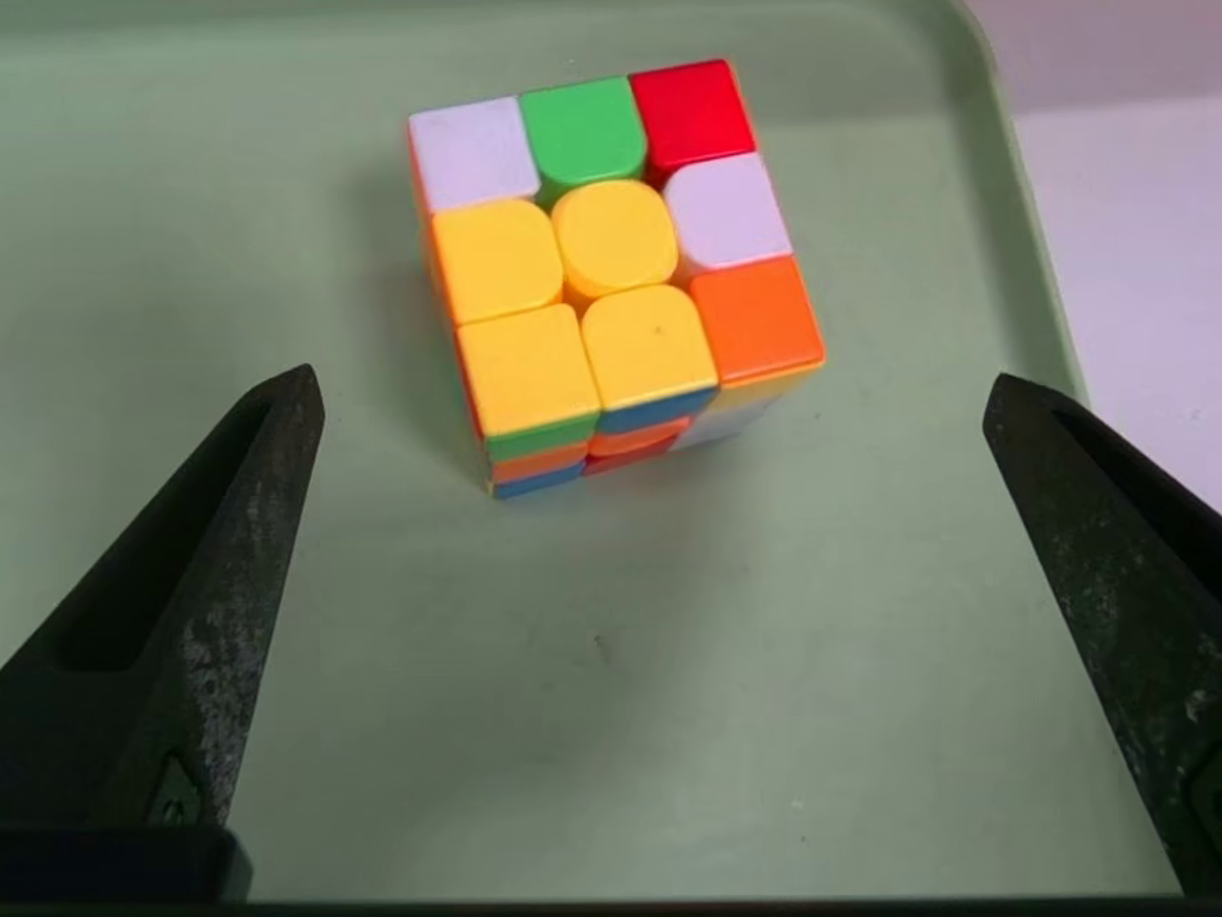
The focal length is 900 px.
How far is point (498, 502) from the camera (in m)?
0.186
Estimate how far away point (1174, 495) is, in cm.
9.3
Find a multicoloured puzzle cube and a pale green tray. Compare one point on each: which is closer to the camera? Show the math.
Multicoloured puzzle cube: pixel (620, 291), depth ≈ 13.9 cm
Pale green tray: pixel (693, 676), depth ≈ 18.1 cm
Comparison: 13.9 < 18.1
Answer: multicoloured puzzle cube
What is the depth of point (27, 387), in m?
0.182
